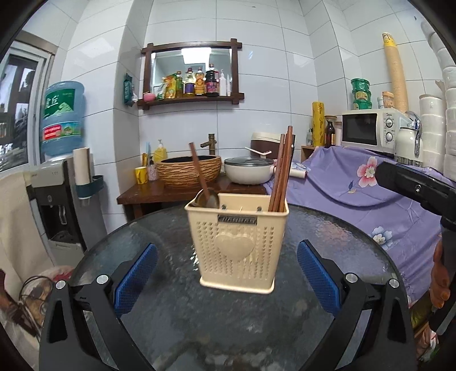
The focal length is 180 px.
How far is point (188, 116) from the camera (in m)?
1.166
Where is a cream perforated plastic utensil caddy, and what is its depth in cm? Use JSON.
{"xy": [238, 243], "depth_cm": 23.7}
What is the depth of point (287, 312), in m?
0.215
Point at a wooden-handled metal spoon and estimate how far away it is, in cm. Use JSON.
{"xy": [204, 188], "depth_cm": 26.9}
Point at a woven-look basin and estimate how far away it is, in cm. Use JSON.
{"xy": [189, 170], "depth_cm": 84.8}
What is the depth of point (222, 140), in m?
1.252
